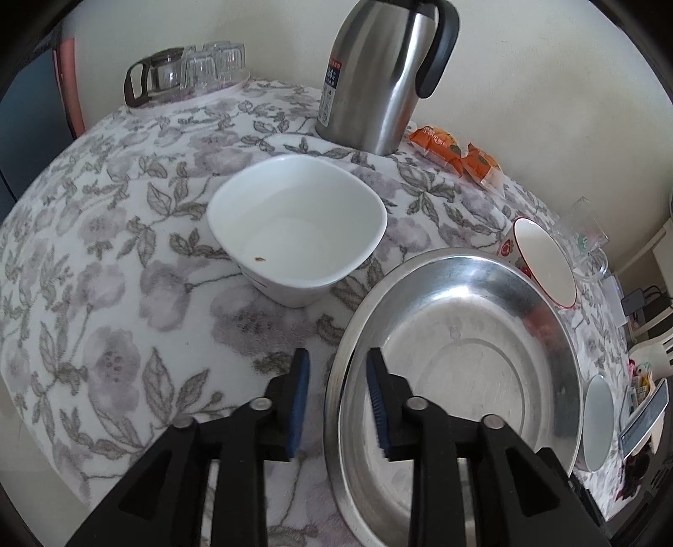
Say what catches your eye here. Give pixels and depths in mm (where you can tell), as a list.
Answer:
- glass pot [185,74]
- steel thermos jug [385,72]: 207 mm
- large steel basin [463,379]: 160 mm
- square white bowl [297,229]: 224 mm

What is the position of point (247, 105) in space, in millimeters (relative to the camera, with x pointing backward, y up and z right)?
(-331, 305, -147)

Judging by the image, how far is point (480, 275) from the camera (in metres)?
0.177

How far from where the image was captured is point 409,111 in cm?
26.7

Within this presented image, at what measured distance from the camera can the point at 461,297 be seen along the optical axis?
0.602 feet

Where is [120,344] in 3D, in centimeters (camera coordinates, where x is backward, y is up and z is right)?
(-14.5, -4.3, -16.6)

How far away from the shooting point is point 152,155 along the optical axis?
0.791 feet

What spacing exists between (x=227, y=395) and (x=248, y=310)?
64 millimetres

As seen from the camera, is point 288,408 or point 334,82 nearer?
point 288,408

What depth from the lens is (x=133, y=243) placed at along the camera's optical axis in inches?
7.24

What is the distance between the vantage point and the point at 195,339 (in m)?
0.163

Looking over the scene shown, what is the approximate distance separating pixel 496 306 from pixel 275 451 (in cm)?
19.7

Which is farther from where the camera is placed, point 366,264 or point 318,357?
point 366,264

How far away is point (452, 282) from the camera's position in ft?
0.580

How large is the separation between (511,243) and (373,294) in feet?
0.556

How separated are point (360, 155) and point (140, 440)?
361 millimetres

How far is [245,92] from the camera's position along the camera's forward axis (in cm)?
36.1

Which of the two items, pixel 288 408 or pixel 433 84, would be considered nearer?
pixel 288 408
